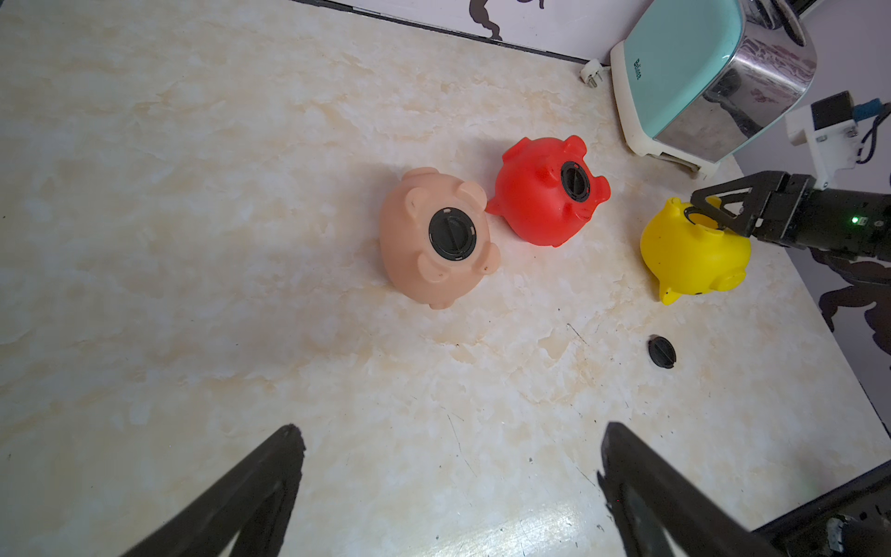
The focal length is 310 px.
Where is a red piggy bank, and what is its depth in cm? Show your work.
Pixel: (549, 196)
Opposite edges: (506, 151), (587, 221)
Size in pixels = √((587 − 506)² + (221 − 151)²) = 107 px
Real size ≈ 11.5 cm
Distance from the camera = focal length × real size / size in pixels = 310 × 11.5 / 107 = 33.3 cm
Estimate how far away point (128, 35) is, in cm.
34.3
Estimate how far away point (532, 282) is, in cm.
38.3
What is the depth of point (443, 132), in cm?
42.8
